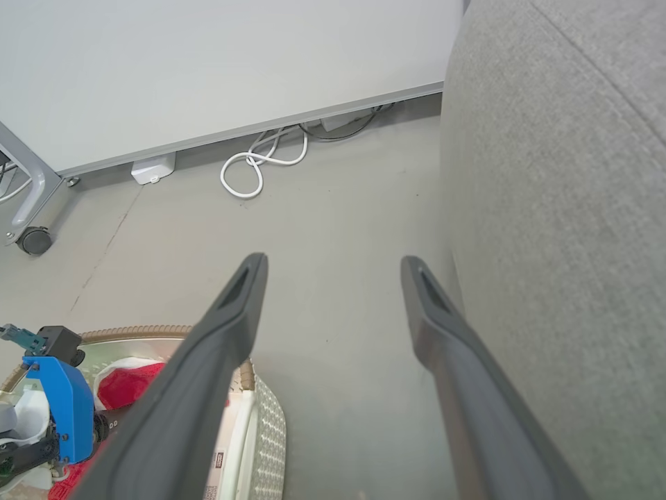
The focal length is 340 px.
<question>Tell me the distance from the viewpoint to the surface at [371, 357]. Tell me briefly.</question>
<answer>16.6 inches from the camera.</answer>
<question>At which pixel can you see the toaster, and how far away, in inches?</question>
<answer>I can't answer that: there isn't a toaster in the photo.</answer>
<question>In this picture, how far from the camera is the surface at [421, 167]? Tell me briefly.</question>
<answer>Approximately 23.4 inches.</answer>
